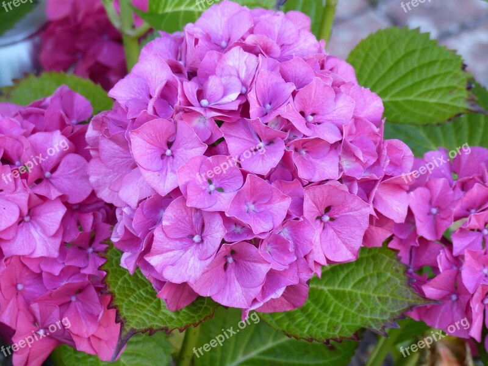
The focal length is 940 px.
Q1. Camera-to-green leaf at (351, 299) range in cm? Number only.
A1. 54.1

